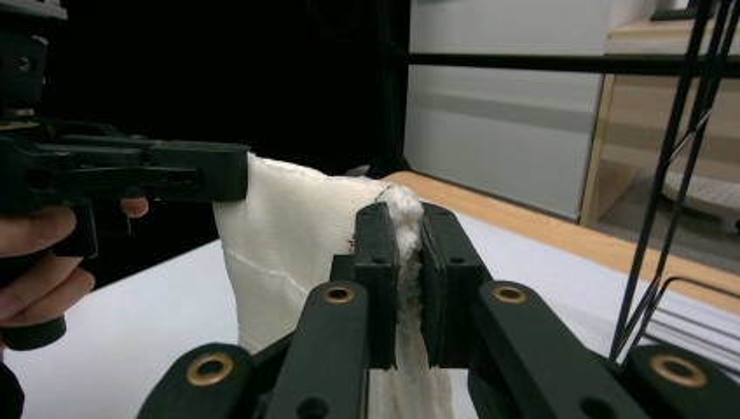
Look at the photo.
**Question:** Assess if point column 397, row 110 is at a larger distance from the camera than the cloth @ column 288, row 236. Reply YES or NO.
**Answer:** YES

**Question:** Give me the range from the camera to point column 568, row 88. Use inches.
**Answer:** around 51.7 inches

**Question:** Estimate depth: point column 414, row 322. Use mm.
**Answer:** around 94 millimetres

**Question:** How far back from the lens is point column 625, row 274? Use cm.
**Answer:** around 38.7 centimetres

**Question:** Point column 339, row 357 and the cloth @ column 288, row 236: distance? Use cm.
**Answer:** around 11.2 centimetres

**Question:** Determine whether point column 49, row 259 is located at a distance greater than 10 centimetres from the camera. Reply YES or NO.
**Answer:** YES

